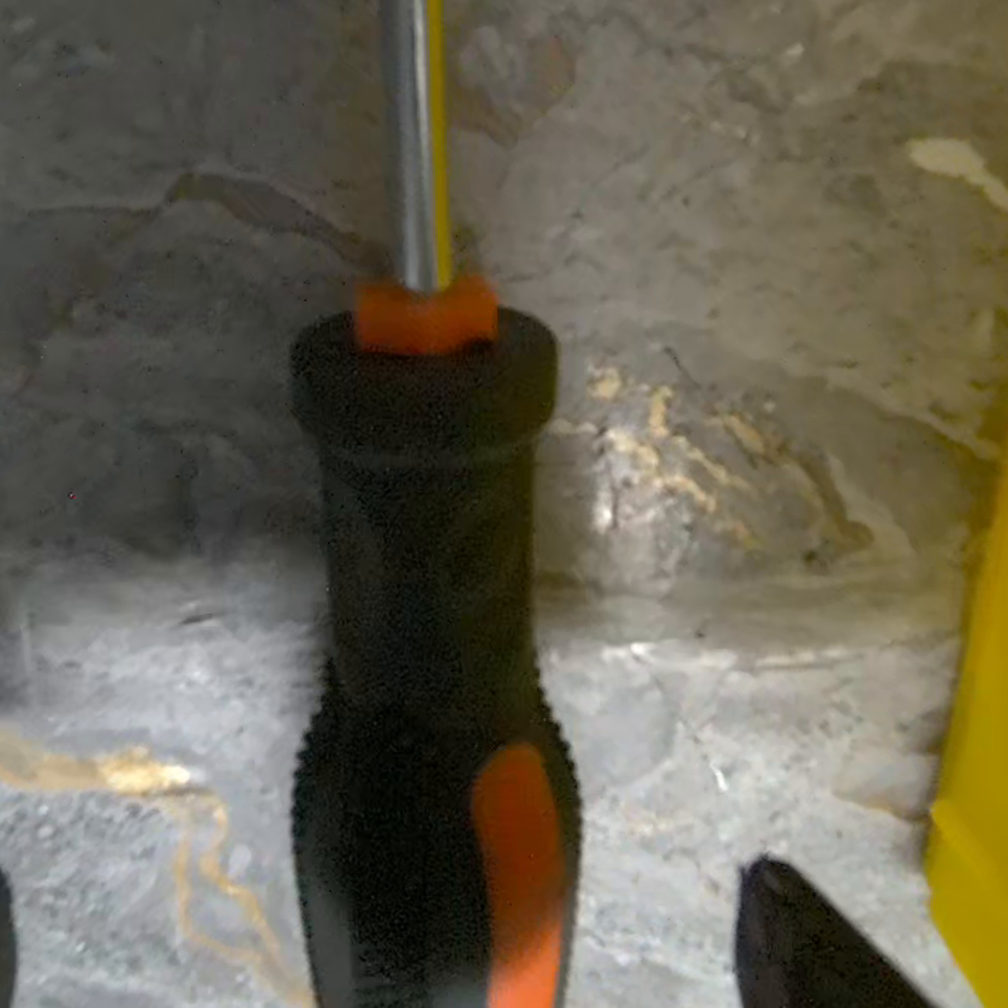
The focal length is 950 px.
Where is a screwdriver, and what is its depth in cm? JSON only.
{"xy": [437, 807], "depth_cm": 9.0}
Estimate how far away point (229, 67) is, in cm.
8.9
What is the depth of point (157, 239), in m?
0.094
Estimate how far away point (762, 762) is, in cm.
12.3
